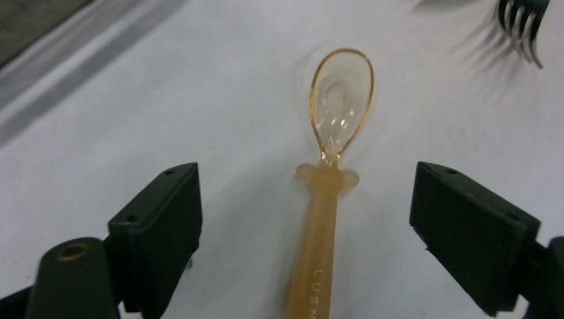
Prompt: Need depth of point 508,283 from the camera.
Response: 67 millimetres

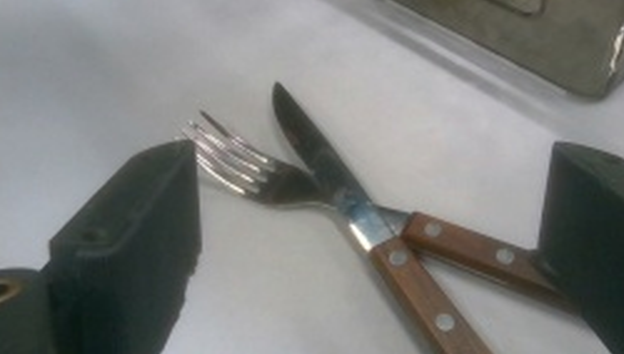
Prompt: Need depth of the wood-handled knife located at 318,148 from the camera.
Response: 236 millimetres

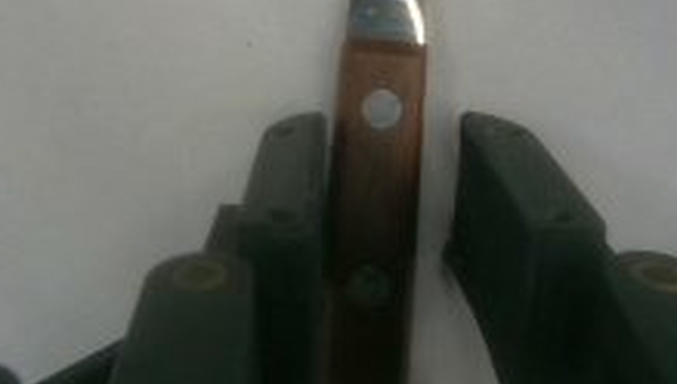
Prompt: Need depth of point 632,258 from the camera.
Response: 71 millimetres

